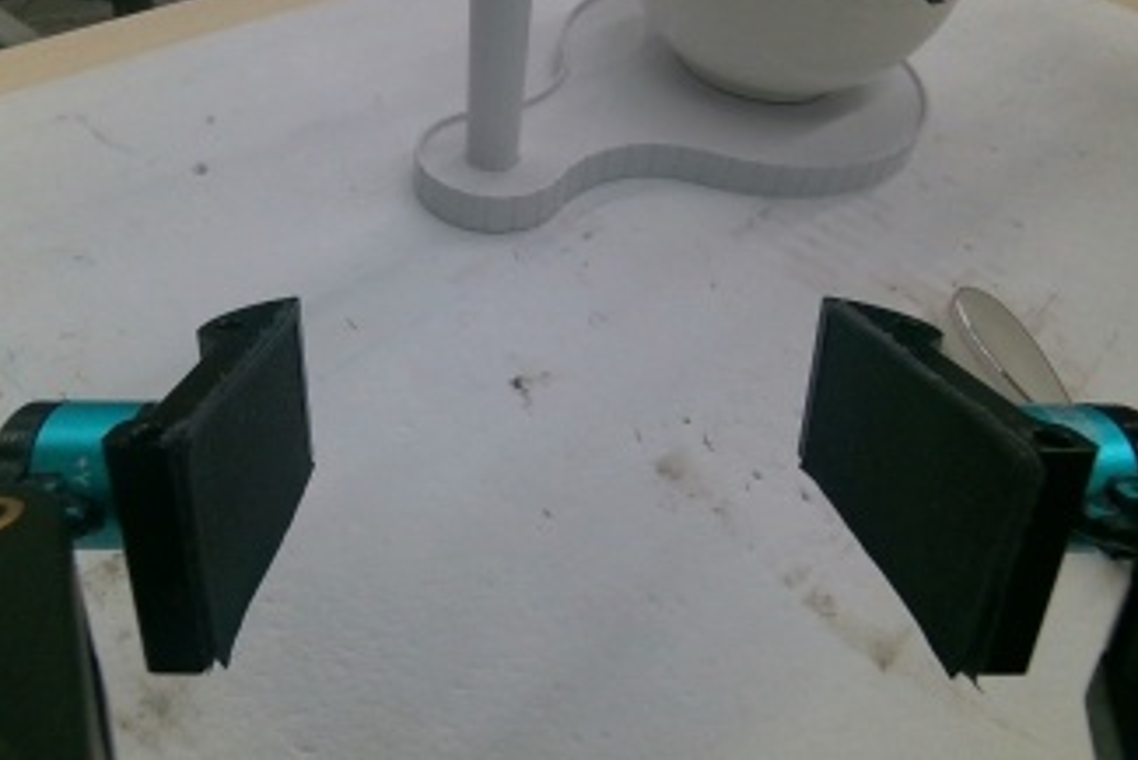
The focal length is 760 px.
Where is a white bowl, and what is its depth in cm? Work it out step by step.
Position in the image: (786, 8)
Edges: (646, 10), (947, 10)
Size in the image = 947 - 646 = 301 px
True size ~ 11.3 cm
Distance = focal length * true size / size in the image = 760 * 11.3 / 301 = 28.5 cm
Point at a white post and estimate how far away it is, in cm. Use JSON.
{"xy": [498, 99], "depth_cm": 26.6}
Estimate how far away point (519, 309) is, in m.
0.258
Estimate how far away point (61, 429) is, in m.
0.080
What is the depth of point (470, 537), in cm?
20.1
